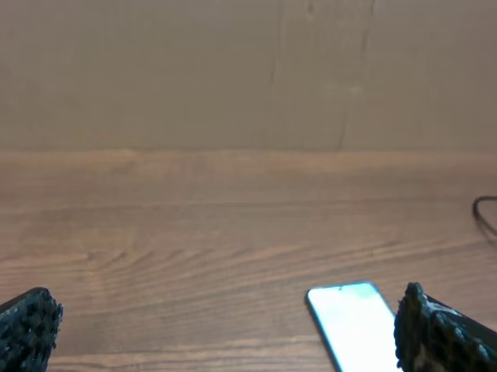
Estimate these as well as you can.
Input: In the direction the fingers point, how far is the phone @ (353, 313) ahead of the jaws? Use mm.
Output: 180 mm
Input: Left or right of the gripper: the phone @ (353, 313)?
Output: right
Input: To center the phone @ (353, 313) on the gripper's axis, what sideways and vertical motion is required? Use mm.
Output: right: 116 mm; down: 191 mm
